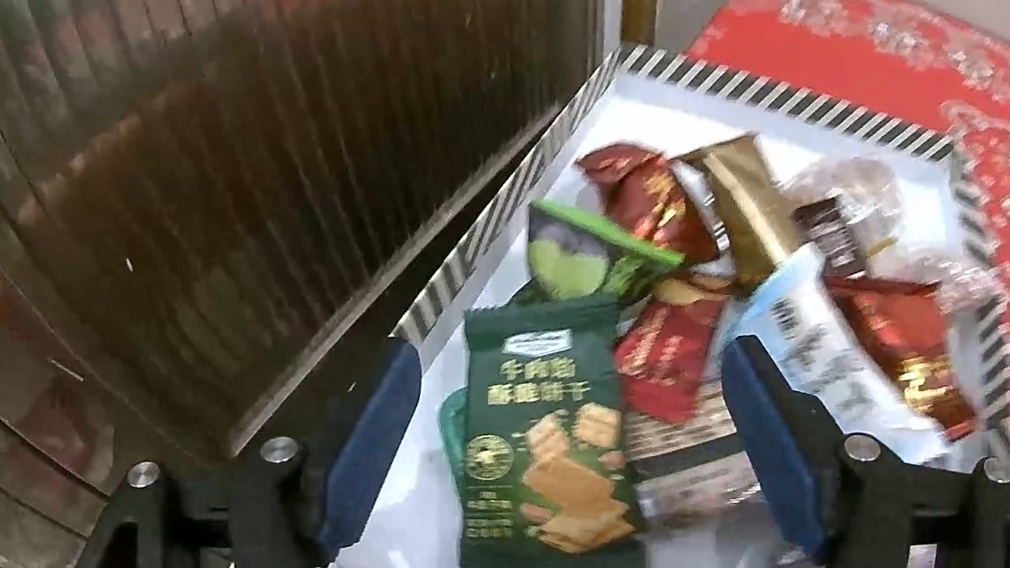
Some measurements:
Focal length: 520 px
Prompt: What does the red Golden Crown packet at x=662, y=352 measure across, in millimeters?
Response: 29 mm.

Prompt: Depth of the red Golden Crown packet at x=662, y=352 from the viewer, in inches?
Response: 6.7 in.

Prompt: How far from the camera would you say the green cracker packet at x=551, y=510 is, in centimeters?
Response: 12.6 cm.

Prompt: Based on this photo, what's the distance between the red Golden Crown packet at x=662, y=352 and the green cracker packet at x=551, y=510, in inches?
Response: 2.7 in.

